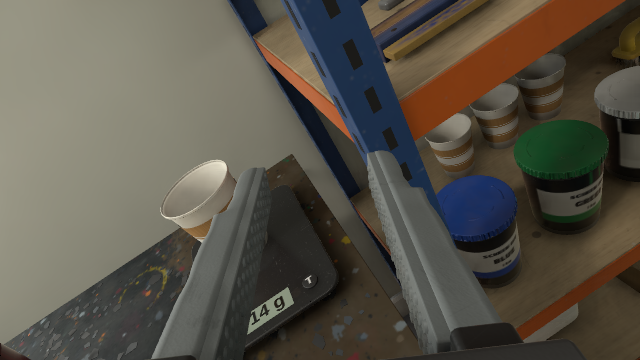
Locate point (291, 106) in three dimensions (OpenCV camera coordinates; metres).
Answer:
(-0.055, -0.143, 0.733)

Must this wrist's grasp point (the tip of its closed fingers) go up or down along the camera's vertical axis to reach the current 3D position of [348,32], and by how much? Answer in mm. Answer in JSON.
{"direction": "up", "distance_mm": 95}

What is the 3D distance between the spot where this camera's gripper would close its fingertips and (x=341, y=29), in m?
0.124

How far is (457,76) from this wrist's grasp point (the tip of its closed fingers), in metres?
0.186

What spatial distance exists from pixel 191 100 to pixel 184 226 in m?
0.334

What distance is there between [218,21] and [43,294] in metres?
0.638

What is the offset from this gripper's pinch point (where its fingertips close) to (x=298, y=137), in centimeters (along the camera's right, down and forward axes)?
(-4.4, -8.7, 61.4)

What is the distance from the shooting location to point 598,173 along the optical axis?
0.512 meters

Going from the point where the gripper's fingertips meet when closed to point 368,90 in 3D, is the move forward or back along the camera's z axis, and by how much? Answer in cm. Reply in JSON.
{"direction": "forward", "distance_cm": 10.4}

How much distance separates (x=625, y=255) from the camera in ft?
1.770

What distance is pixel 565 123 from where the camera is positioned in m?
0.554

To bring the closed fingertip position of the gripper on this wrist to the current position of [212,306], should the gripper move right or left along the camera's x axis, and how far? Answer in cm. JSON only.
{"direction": "left", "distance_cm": 2.5}

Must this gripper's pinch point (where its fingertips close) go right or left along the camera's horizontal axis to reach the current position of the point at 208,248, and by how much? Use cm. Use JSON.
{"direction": "left", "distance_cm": 3.3}

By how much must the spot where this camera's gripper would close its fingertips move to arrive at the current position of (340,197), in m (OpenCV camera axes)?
(0.050, 0.043, 0.726)

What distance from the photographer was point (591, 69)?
2.729ft

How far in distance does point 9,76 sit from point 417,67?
2.003ft

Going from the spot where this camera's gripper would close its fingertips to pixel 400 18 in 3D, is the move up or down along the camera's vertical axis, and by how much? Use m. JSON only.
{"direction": "up", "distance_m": 0.150}

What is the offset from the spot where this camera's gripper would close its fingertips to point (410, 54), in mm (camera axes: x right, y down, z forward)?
(81, -110, 165)

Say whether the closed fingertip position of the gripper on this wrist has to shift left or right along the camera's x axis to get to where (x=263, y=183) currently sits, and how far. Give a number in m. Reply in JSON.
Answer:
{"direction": "left", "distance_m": 0.022}

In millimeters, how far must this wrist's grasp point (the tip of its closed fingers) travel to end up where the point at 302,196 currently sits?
378
